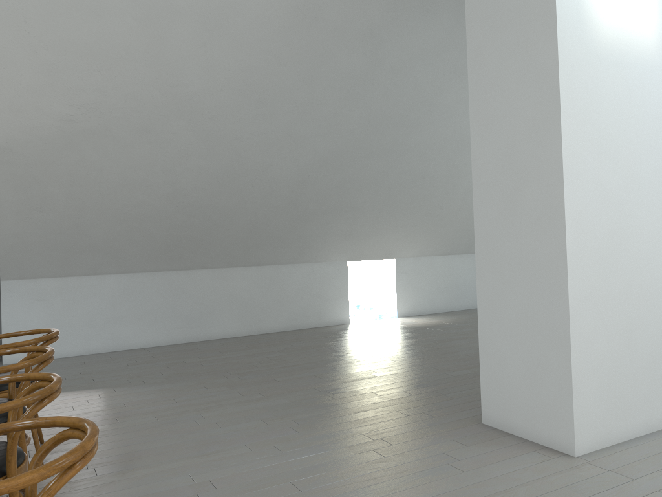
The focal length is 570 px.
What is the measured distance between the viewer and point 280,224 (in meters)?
7.08

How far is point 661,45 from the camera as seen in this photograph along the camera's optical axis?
3.59 metres

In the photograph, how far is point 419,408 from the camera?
4074 millimetres

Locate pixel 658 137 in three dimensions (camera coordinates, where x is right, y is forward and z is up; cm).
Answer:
(202, 354, 58)

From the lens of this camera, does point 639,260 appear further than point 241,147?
No

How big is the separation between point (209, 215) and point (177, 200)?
0.48 m

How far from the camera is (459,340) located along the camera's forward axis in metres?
6.68

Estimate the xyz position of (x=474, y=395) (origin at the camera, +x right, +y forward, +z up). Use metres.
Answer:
(1.09, 4.35, -1.24)

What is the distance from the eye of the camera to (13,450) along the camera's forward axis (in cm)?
195

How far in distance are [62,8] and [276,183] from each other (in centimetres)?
287

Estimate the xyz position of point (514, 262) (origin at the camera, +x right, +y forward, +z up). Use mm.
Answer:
(1096, 3428, -186)

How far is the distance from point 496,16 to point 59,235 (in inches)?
187

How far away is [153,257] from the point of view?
6766 mm

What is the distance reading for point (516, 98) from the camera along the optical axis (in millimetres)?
3384

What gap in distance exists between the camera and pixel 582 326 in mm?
3143

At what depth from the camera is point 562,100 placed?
10.2 ft

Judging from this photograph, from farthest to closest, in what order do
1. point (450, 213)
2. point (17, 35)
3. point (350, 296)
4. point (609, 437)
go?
point (350, 296) > point (450, 213) > point (17, 35) > point (609, 437)

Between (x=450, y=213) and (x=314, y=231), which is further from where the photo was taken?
(x=450, y=213)

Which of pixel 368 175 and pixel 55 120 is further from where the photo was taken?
pixel 368 175

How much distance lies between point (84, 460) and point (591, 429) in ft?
8.96

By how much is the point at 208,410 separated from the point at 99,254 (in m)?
2.97

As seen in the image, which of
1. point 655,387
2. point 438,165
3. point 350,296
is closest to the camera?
point 655,387

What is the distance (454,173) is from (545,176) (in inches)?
167
